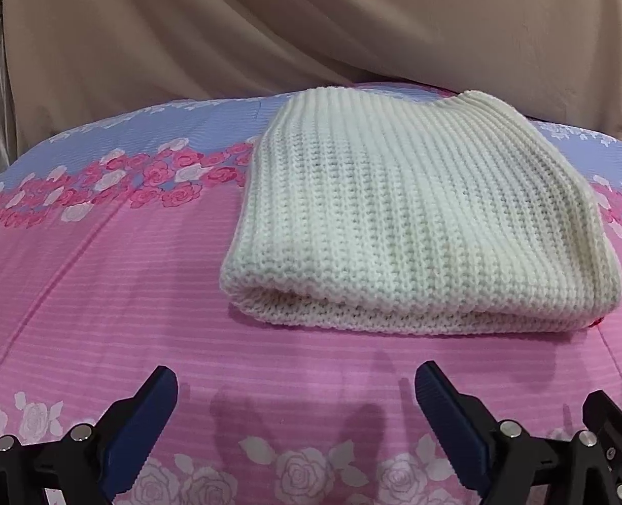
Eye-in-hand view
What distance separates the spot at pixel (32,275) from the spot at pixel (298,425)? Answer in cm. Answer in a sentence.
The spot at pixel (32,275) and the spot at pixel (298,425) sit about 23.3 cm from each other.
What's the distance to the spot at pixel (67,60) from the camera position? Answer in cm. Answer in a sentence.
From the lens, the spot at pixel (67,60) is about 38.0 cm away.
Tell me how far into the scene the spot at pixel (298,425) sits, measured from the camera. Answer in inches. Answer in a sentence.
The camera sees the spot at pixel (298,425) at a depth of 4.5 in.
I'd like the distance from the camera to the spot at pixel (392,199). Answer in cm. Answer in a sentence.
The spot at pixel (392,199) is at a depth of 13.9 cm.
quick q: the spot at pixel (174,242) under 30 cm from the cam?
Yes
